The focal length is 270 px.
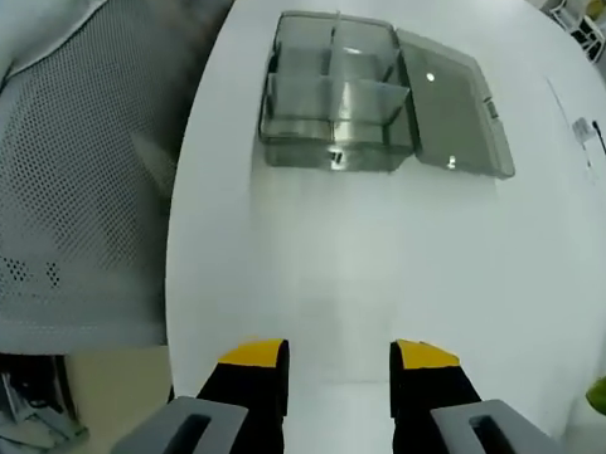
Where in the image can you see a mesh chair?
(63,166)

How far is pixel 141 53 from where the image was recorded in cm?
18.8

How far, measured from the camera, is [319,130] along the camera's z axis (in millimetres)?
225

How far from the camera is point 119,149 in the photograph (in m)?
0.177

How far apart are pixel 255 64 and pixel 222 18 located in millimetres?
141

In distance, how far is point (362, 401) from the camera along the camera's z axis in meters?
0.178

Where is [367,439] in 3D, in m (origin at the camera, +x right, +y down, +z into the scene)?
(0.047, 0.183, 0.168)

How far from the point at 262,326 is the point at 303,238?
0.246 feet

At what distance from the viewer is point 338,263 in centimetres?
20.3

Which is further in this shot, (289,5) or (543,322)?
(289,5)

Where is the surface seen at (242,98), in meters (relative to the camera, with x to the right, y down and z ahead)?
(-0.062, -0.123, 0.233)

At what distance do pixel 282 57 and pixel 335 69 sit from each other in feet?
0.204

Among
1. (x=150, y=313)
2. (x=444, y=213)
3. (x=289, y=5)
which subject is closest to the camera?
(x=150, y=313)

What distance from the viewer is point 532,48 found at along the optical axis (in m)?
0.312

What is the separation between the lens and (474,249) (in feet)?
0.685

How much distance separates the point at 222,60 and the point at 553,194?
0.440m

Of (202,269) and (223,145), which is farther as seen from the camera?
(223,145)

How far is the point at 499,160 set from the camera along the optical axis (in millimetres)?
203

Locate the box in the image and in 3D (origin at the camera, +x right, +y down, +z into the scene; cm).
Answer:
(338,92), at (2.5, -10.8, 19.2)
